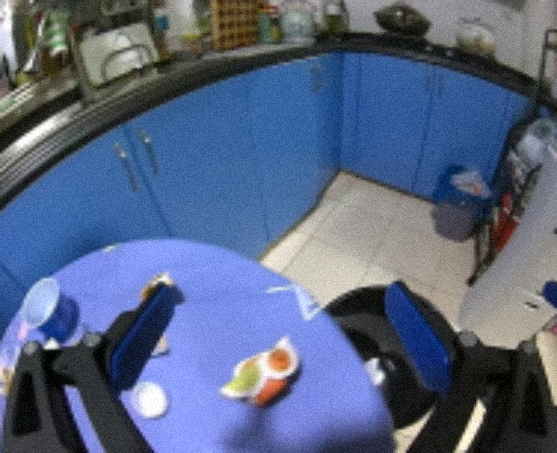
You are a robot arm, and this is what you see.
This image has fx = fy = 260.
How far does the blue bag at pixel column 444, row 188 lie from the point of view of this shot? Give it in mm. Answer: Approximately 1004 millimetres.
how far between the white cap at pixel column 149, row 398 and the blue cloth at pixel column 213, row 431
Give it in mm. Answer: ~76 millimetres
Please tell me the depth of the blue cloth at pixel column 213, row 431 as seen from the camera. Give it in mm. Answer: The depth is 183 millimetres.
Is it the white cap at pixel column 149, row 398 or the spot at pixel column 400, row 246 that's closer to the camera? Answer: The white cap at pixel column 149, row 398 is closer to the camera.
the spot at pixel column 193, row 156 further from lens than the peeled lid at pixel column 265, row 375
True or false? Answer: True
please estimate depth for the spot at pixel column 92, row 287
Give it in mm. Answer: About 312 millimetres.
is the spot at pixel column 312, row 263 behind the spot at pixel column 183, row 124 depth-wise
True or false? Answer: True
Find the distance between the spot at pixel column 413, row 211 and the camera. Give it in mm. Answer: About 1257 millimetres.
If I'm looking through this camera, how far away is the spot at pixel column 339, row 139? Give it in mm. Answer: The depth is 1373 millimetres.
